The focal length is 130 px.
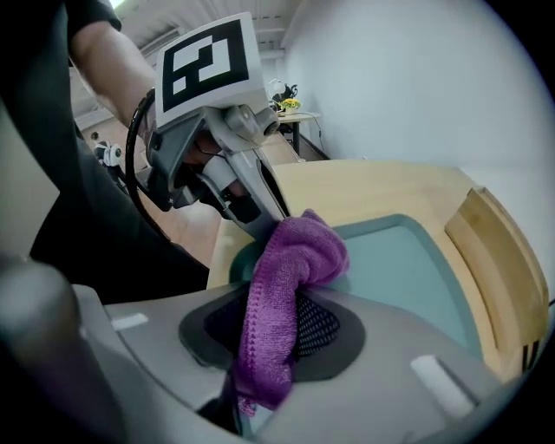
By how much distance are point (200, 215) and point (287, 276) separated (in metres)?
1.67

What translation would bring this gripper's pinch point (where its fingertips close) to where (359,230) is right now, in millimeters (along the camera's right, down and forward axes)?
(108, -40, 36)

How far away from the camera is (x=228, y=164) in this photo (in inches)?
3.01

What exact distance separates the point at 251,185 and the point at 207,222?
151.1cm

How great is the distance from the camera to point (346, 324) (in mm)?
44

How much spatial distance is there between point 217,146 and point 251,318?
11.1 cm

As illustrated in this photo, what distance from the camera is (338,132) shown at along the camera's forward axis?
1317 millimetres

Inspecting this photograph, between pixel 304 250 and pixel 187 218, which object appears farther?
pixel 187 218

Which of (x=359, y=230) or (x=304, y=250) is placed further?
(x=359, y=230)

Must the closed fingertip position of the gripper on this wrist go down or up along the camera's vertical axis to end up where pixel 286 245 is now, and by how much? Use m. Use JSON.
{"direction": "up", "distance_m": 0.032}

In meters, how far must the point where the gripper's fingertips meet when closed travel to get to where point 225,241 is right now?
0.08

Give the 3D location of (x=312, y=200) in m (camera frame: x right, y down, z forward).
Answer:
(0.056, -0.029, 0.197)

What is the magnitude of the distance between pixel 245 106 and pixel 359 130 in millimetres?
1439

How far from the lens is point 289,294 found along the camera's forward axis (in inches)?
3.25

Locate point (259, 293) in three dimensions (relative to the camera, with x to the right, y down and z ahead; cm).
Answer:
(-1.1, 4.9, 7.9)

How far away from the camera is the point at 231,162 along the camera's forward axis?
7.5 cm

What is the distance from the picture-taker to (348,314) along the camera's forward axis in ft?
0.17

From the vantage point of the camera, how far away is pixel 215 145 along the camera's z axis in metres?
0.07

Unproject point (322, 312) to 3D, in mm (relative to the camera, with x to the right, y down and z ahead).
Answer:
(25, 52, 62)

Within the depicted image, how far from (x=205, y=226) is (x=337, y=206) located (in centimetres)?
146.5

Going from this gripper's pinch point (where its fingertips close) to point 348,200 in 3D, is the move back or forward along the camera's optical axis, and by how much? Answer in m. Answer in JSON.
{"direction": "forward", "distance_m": 0.082}

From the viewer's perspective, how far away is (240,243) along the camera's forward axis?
0.15 meters

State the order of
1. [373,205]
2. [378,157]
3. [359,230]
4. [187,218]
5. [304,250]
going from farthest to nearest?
[187,218], [378,157], [373,205], [359,230], [304,250]

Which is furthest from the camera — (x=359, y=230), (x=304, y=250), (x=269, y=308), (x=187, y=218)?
(x=187, y=218)

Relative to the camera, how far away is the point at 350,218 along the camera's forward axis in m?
0.16

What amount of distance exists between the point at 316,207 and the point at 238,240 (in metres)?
0.12
